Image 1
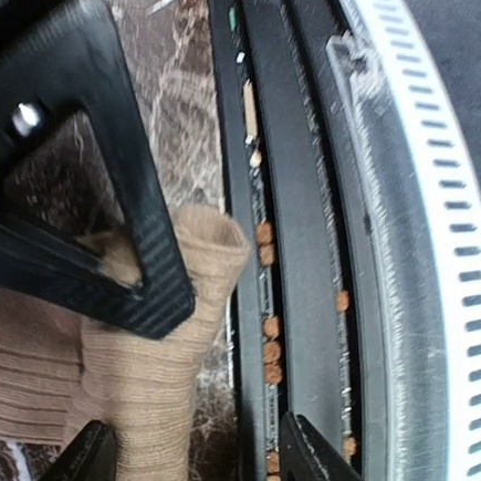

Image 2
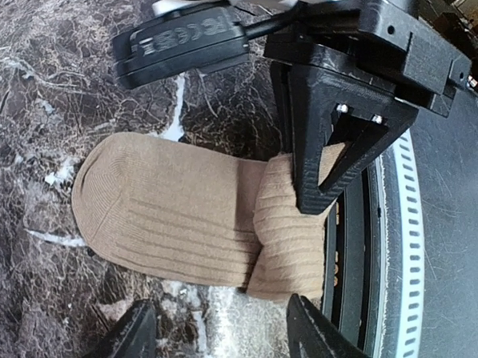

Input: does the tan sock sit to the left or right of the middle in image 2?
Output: left
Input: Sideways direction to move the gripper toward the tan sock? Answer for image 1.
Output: left
